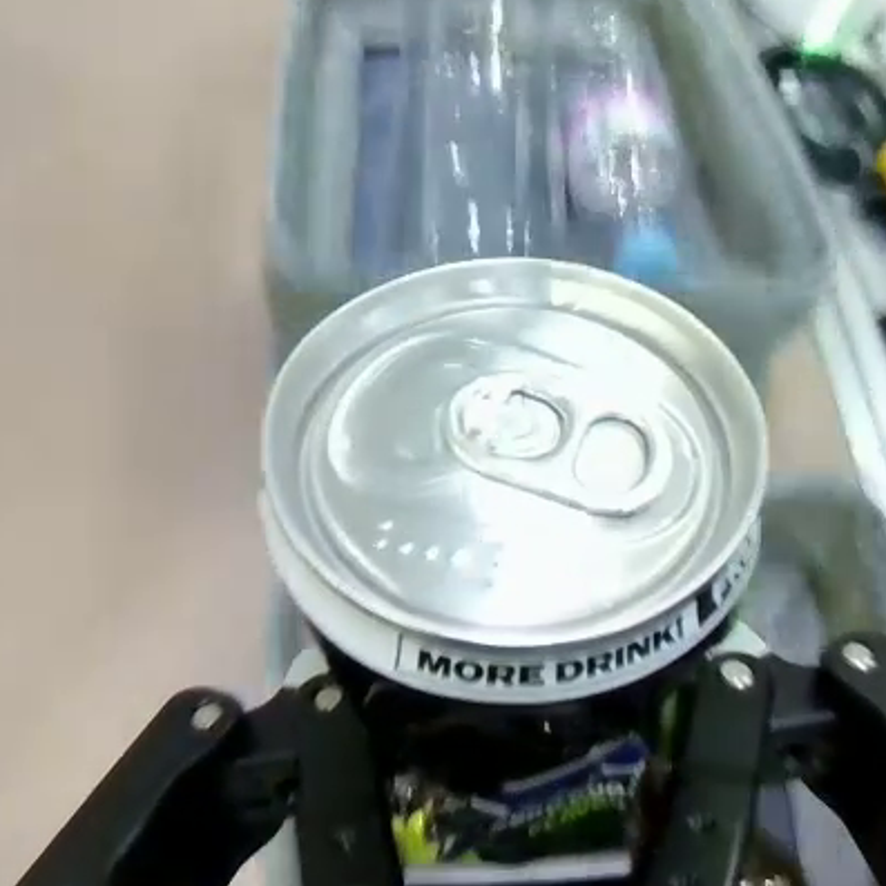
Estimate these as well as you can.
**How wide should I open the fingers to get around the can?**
0.063 m

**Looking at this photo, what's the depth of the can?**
0.100 m

